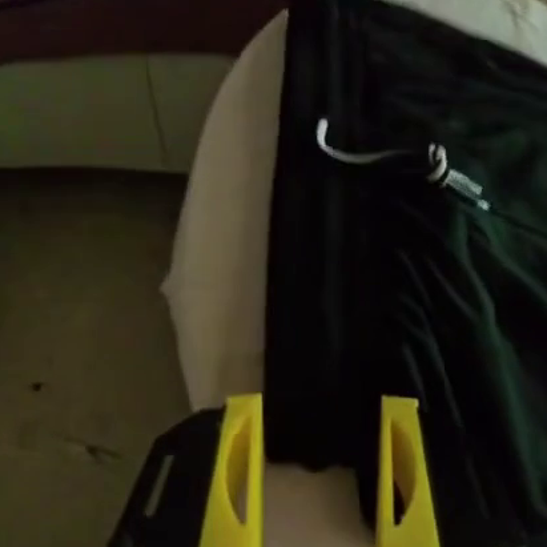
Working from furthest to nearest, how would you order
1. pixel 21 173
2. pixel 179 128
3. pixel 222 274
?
pixel 21 173
pixel 179 128
pixel 222 274

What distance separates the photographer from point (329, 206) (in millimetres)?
245

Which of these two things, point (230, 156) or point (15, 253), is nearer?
point (230, 156)

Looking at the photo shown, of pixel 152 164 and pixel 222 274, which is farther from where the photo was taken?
pixel 152 164

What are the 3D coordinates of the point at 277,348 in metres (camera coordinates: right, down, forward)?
(0.002, 0.041, 0.209)

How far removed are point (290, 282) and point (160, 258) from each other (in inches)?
38.39

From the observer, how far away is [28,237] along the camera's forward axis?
114.2cm

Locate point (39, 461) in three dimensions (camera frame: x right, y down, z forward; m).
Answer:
(-0.710, 0.481, 0.893)

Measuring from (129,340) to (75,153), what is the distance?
54.5cm

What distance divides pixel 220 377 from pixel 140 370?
897 mm

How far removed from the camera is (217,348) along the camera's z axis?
0.220 metres

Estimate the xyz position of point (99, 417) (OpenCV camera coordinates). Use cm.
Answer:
(-50.7, 37.0, 95.6)

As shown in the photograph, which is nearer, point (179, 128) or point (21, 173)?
point (179, 128)

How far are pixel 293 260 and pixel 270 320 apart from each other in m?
0.040

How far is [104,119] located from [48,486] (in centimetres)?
97.7

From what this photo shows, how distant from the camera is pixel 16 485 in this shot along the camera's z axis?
2.813ft

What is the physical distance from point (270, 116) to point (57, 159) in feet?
3.134

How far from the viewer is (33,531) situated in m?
0.806

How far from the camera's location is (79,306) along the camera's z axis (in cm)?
107.1

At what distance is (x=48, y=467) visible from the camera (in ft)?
2.913

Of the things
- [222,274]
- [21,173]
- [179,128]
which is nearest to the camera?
[222,274]

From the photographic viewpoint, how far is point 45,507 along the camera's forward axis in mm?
840

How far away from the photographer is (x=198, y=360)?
8.58 inches
